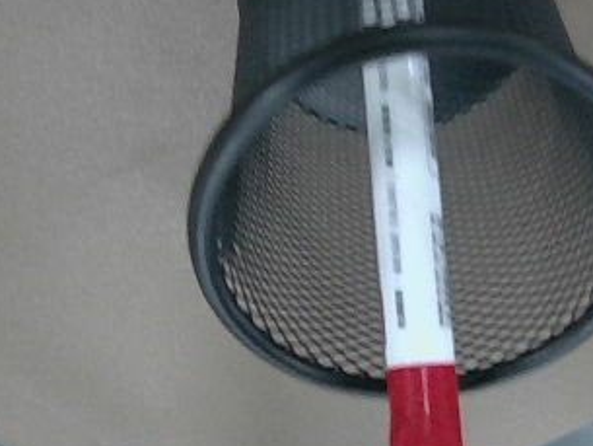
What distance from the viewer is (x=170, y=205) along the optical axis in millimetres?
305

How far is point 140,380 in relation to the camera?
35.9 centimetres

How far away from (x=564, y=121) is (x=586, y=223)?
0.097 ft

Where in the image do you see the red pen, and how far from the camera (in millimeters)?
(411, 283), 182 millimeters

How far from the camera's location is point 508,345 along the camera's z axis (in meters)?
0.202

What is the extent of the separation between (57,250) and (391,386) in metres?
0.171

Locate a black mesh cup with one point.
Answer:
(255, 320)

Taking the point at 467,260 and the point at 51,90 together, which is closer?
the point at 467,260

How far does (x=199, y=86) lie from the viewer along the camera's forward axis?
0.275 m

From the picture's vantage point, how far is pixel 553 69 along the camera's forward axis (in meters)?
0.150

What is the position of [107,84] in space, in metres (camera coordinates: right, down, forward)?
(-0.055, -0.041, 0.274)

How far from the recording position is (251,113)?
156mm

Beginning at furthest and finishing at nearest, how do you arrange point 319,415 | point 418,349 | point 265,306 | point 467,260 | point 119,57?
1. point 319,415
2. point 119,57
3. point 467,260
4. point 265,306
5. point 418,349

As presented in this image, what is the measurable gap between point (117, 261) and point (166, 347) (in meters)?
0.045

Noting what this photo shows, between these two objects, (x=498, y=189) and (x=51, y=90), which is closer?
(x=498, y=189)

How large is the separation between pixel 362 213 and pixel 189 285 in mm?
102

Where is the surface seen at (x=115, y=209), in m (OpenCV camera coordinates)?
(-0.059, -0.004, 0.305)

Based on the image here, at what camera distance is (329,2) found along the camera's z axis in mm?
171

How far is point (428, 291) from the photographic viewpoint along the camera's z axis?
7.14 inches
